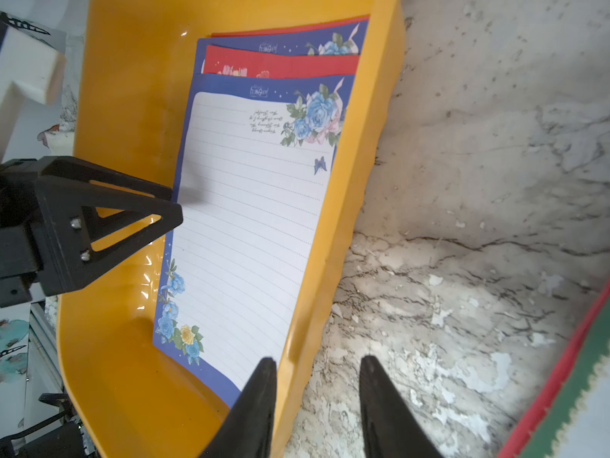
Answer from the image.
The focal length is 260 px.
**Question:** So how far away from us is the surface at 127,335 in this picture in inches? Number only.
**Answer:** 11.0

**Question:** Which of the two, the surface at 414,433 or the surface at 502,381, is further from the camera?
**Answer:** surface at 502,381

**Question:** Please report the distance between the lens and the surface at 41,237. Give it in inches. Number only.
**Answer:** 5.8

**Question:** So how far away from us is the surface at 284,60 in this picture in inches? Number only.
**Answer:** 7.2

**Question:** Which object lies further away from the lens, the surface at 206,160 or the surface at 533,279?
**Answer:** surface at 206,160

